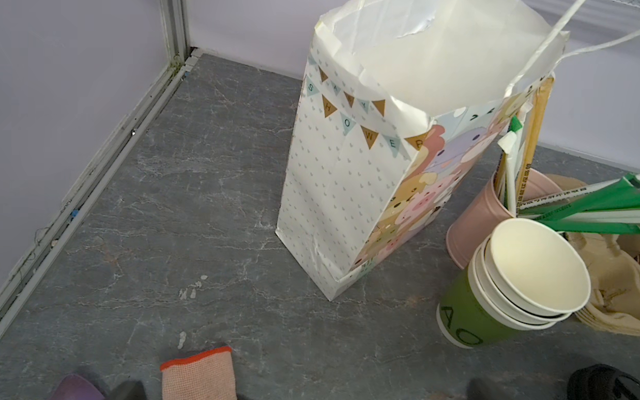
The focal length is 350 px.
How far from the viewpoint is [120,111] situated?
549 mm

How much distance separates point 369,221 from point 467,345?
219mm

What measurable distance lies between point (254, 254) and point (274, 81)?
1.118 ft

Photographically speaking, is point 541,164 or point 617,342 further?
point 541,164

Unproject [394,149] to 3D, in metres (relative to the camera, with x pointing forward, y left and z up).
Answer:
(0.239, -0.049, 0.032)

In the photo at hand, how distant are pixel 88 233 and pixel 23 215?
8.5 centimetres

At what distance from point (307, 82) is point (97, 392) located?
1.050 feet

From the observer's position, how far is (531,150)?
0.39 metres

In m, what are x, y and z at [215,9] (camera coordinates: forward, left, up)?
(0.626, 0.192, 0.325)

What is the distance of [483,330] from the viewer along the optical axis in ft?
1.19

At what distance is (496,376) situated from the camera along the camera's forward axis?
0.41 m

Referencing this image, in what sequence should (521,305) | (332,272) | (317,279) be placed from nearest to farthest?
1. (521,305)
2. (332,272)
3. (317,279)

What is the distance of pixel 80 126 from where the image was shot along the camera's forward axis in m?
0.47

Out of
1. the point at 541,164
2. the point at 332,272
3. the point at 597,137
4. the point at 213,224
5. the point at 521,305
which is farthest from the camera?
the point at 597,137

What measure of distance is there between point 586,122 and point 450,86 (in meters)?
0.43

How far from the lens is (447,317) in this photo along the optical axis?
1.323ft

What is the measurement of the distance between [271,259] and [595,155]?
679mm

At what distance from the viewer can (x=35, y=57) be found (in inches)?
14.71

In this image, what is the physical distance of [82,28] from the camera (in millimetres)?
433

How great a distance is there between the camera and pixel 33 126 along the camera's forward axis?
390mm

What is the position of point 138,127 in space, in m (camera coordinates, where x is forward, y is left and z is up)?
(0.518, 0.279, 0.104)

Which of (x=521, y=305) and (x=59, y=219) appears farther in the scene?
(x=59, y=219)

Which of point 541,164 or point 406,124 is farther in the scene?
point 541,164
